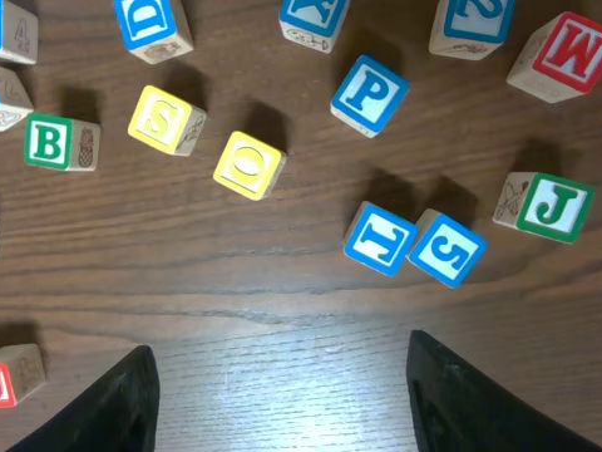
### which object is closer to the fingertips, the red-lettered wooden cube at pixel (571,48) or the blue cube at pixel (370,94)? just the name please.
the blue cube

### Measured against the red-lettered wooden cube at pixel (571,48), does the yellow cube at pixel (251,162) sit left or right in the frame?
left

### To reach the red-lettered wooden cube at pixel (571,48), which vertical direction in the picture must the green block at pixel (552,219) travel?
up

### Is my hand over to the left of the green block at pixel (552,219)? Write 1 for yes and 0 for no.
1

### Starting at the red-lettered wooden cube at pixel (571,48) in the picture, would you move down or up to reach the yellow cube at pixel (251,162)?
down

